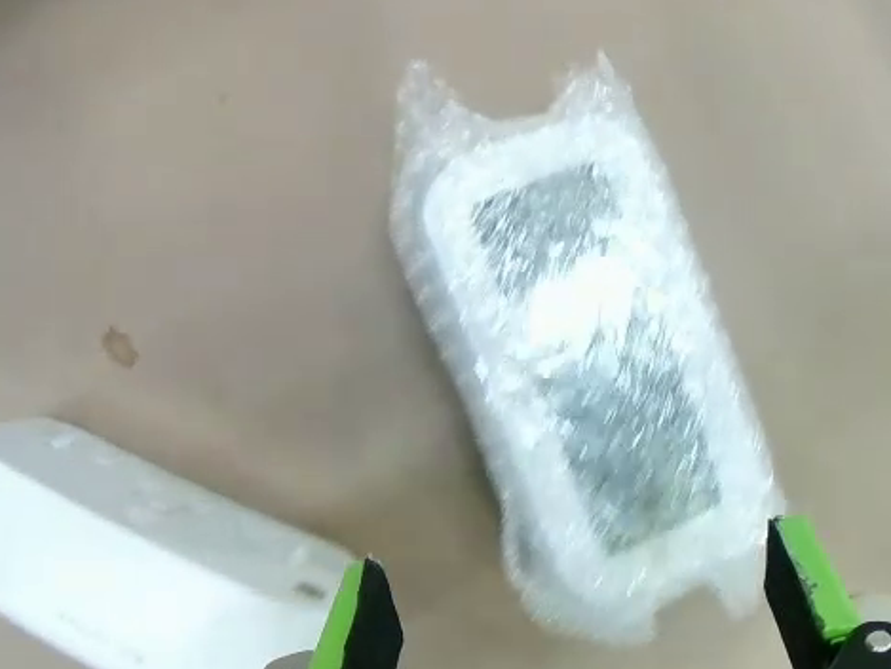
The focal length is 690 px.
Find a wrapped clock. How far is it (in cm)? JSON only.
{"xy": [578, 396], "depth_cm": 19.1}
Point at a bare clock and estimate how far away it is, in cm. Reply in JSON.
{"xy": [124, 559], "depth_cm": 15.4}
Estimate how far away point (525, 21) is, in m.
0.241
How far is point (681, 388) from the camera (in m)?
0.195
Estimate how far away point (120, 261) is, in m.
0.218
